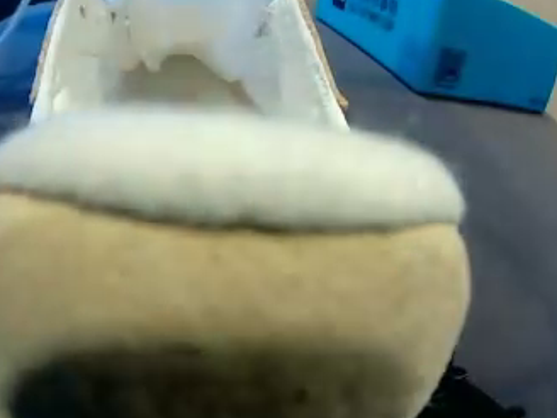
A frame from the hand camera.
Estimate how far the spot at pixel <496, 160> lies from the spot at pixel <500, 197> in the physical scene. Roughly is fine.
7 cm
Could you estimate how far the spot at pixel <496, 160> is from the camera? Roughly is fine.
29 cm
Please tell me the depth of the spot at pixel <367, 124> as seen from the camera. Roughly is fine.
29 cm
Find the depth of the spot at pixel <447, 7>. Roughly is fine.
31 cm
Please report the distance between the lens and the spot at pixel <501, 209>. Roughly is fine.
23 cm
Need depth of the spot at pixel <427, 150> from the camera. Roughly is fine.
28 cm
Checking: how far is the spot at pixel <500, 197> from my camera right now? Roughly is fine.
25 cm
